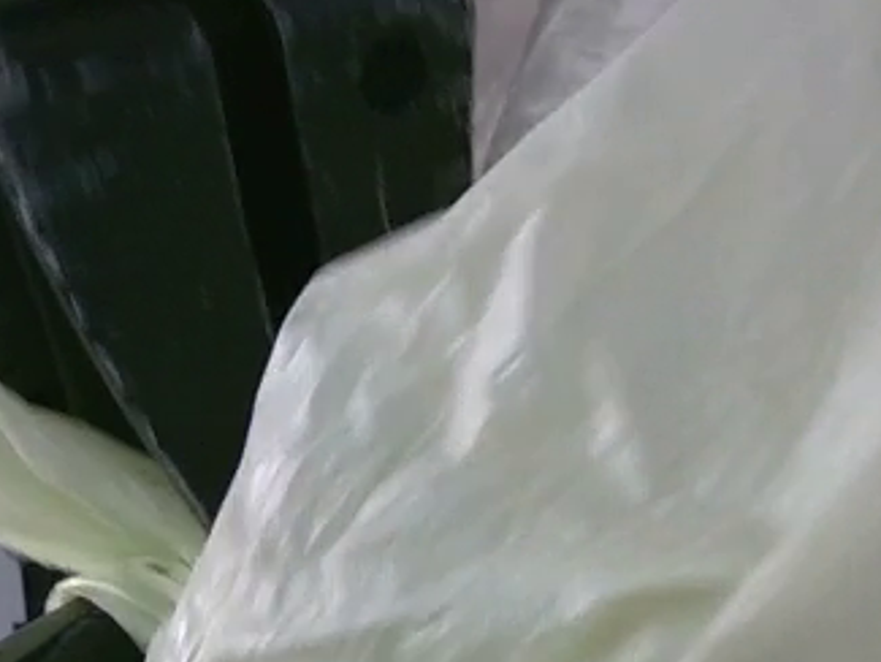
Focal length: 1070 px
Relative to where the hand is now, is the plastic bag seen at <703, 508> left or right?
Right.
